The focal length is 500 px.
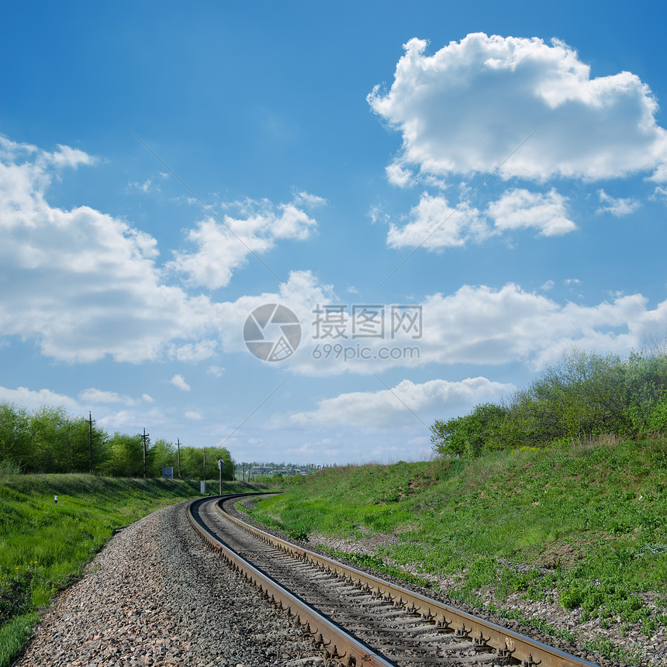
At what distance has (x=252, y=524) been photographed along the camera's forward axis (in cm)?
2256

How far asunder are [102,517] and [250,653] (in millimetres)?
26381

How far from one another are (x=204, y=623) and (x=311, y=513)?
60.8 feet

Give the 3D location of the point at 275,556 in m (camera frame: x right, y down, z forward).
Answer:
(-1.60, 6.16, 13.76)

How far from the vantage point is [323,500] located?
100 ft

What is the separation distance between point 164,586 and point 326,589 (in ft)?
10.2

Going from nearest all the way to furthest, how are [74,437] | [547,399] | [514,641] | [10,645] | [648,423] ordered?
[514,641]
[10,645]
[648,423]
[547,399]
[74,437]

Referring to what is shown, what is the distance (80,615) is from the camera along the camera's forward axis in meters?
8.82

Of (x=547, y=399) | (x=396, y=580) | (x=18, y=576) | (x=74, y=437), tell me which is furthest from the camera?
(x=74, y=437)

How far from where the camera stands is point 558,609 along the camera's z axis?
820cm

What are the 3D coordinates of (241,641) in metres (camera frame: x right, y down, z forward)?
(-1.17, 3.93, 6.35)

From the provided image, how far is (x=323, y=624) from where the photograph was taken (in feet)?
21.5

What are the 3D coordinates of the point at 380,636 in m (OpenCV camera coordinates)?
(0.63, 4.06, 6.68)

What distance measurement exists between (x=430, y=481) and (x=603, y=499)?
13768 millimetres

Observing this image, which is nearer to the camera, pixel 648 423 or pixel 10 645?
pixel 10 645

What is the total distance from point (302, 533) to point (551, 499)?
9.03 m

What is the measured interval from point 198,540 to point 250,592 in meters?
8.38

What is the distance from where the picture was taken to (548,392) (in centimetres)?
2923

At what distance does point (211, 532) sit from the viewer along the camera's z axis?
1888 centimetres

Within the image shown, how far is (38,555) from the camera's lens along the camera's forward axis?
15.5 m

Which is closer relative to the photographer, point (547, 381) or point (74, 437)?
point (547, 381)

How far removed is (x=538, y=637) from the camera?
664cm

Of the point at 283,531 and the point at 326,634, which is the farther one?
the point at 283,531
